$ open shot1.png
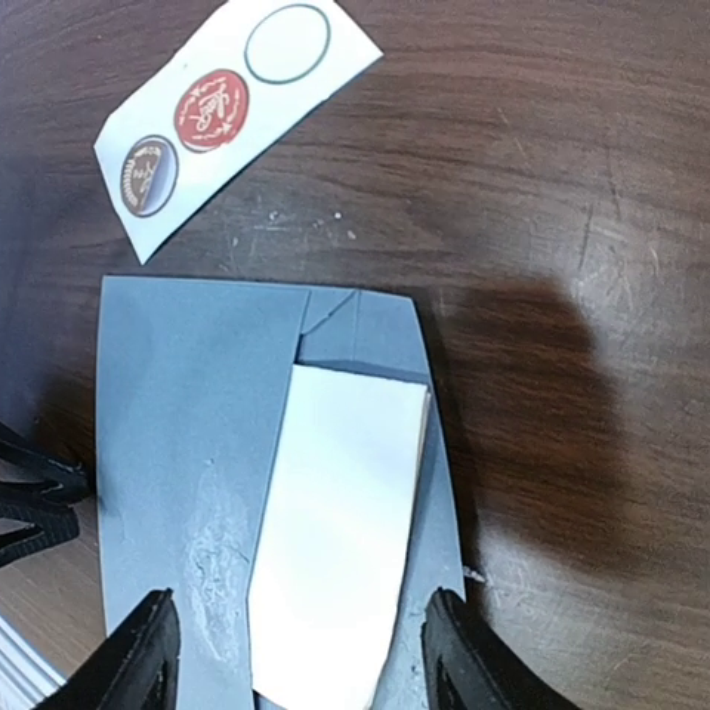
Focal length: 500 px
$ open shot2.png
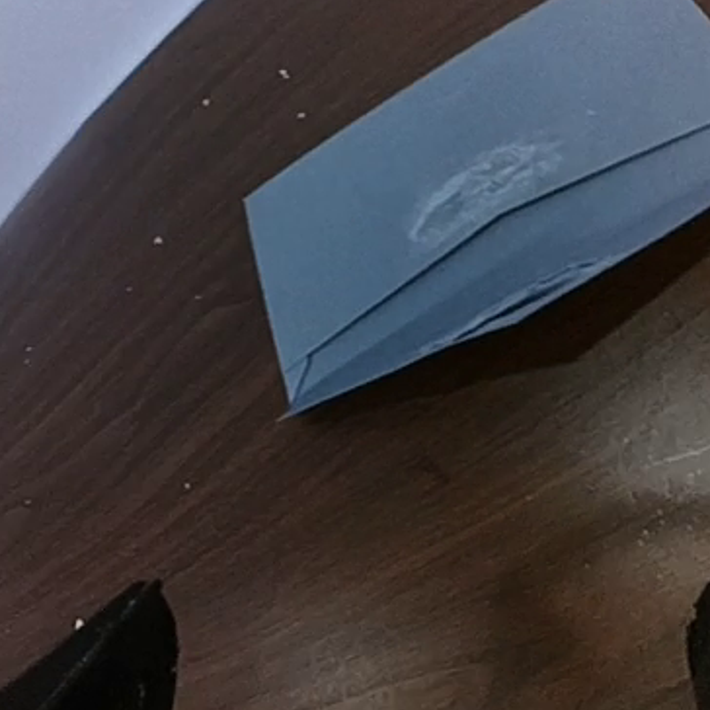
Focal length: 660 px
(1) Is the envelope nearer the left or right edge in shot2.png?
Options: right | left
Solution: right
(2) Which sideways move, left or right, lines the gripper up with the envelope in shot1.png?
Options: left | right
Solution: left
